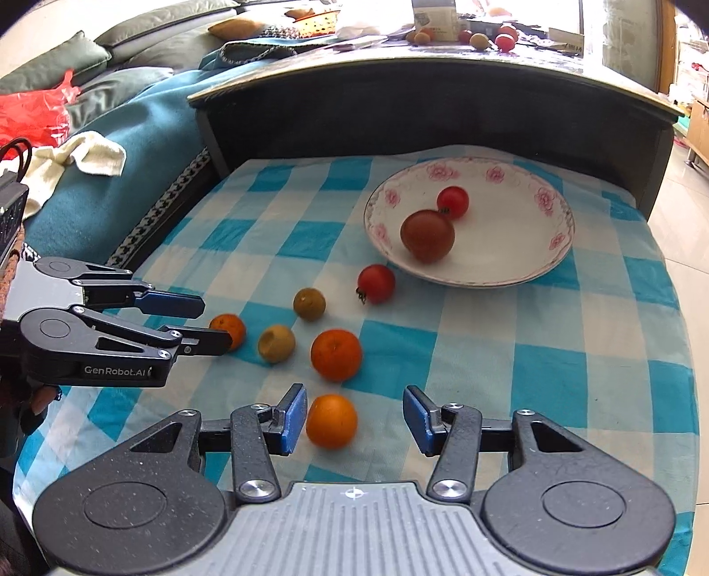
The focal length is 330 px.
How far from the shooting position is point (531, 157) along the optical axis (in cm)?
31.1

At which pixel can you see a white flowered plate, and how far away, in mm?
[523,262], 239 mm

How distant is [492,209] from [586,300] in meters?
0.127

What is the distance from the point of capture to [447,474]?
2.44 inches

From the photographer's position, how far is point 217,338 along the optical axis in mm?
215

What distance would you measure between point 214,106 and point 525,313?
0.488 metres

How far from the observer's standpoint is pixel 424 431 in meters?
0.095

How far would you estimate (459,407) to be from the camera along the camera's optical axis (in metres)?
0.097

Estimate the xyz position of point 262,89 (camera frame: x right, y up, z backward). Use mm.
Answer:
(-122, 294, -347)

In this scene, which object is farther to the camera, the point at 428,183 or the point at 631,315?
the point at 428,183

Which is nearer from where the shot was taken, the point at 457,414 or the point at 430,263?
the point at 457,414

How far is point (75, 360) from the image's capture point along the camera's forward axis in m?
0.111

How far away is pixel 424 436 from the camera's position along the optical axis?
94 mm

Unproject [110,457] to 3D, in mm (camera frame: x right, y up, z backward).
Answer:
(-56, -33, -55)

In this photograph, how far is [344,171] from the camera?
387 millimetres

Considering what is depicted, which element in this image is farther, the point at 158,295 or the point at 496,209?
the point at 496,209

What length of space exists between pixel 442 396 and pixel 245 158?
1.524 ft

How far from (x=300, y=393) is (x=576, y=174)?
377mm
